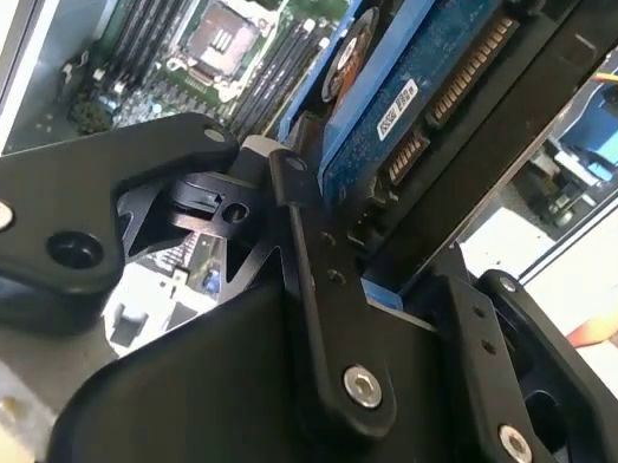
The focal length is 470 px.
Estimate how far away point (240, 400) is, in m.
0.062
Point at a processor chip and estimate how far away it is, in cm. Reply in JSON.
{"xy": [225, 37], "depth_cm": 42.9}
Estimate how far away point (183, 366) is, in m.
0.062
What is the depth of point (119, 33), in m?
0.426
